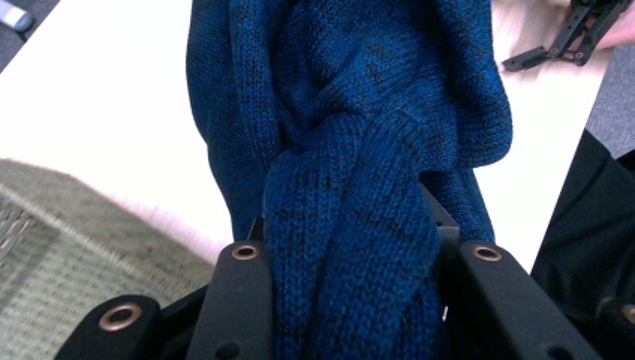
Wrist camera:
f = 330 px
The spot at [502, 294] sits 5.9 centimeters from the camera.
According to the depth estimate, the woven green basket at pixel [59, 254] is 31.6 centimeters from the camera.
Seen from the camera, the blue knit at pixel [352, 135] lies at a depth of 8.6 centimeters.
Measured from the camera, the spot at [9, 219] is 29.5 centimeters away.
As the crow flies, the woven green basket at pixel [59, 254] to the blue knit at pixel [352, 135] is 35.9 centimeters.
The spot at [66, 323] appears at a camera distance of 30.5 centimeters.
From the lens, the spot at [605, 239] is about 42.9 centimeters away.
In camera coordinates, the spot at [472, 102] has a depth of 9.8 centimeters.
